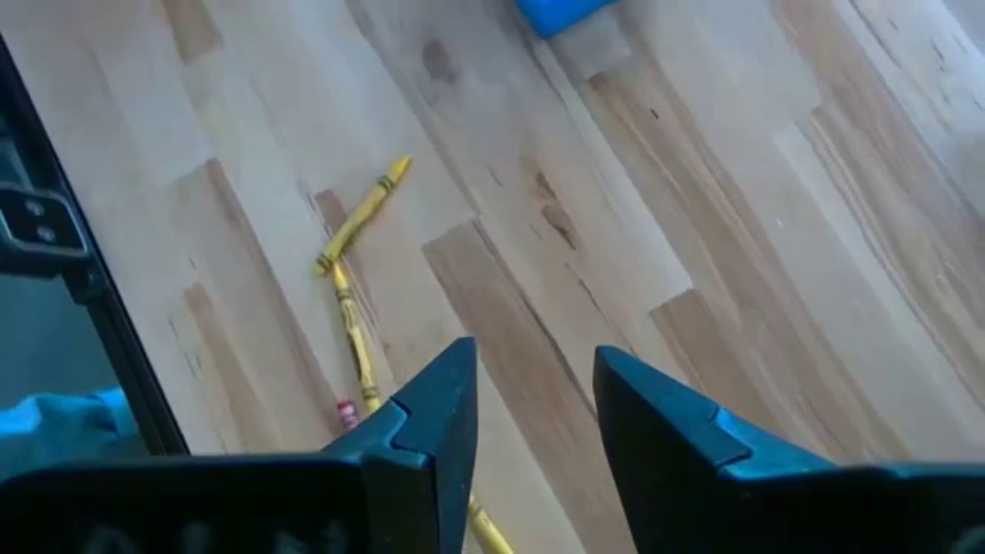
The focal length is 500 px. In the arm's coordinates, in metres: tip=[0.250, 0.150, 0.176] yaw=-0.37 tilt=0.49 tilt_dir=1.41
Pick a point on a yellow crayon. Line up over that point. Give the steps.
Yellow crayon: at (388, 182)
Where the gripper would land: (554, 344)
Offset right in the picture ~ -0.102 m
Offset up in the picture ~ 0.100 m
Picture right, in the arm's axes = (cos(yaw), sin(yaw)) = (cos(-0.37), sin(-0.37)) = (0.932, -0.362)
Picture up, in the arm's axes = (-sin(yaw), cos(yaw)) = (0.362, 0.932)
Move = offset right * picture right + offset up * picture up = -0.102 * (0.932, -0.362) + 0.100 * (0.362, 0.932) = (-0.059, 0.130) m
New position = tip + move = (0.250, 0.150) + (-0.059, 0.130) = (0.191, 0.280) m
Distance to move = sqrt((-0.059)**2 + 0.130**2) = 0.143 m
Lined up already (within 0.02 m)? 0.143 >= 0.02, so no
